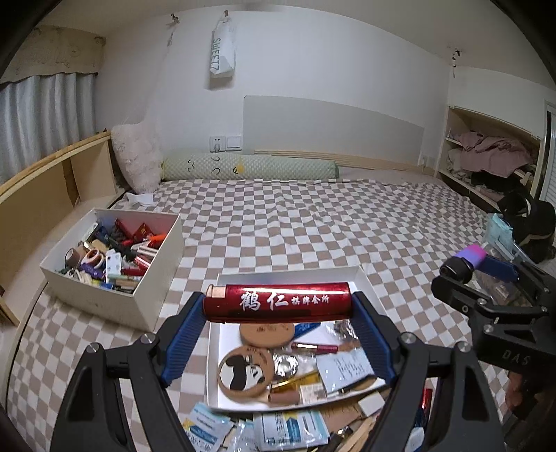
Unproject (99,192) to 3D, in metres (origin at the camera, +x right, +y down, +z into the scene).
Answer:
(-0.782, -0.204, 0.687)

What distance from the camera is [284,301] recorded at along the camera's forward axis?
0.347 feet

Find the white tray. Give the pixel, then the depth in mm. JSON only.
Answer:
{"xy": [288, 275], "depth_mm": 447}

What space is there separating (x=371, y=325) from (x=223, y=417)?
27.7 centimetres

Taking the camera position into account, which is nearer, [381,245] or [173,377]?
[173,377]

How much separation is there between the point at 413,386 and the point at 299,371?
0.284 meters

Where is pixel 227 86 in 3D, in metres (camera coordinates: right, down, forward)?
(-0.241, -0.751, 0.838)

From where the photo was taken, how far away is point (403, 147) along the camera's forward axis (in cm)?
111.9

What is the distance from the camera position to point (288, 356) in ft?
0.985

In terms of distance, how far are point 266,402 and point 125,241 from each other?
0.486m

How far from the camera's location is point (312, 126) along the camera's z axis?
1.014 m

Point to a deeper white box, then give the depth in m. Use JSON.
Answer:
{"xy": [146, 299], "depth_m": 0.316}

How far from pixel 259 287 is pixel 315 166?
1.015 metres

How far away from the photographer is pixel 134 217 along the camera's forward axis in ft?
1.563

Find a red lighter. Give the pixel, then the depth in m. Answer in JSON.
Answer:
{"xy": [278, 301], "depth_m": 0.105}

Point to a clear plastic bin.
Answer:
[500, 243]

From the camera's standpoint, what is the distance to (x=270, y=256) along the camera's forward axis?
21.36 inches

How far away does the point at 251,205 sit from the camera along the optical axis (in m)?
0.780

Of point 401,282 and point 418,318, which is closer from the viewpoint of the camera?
point 418,318

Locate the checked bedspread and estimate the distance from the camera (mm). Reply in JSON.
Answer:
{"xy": [313, 223], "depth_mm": 683}

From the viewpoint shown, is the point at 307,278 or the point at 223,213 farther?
the point at 223,213

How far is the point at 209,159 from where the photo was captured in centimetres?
95.0
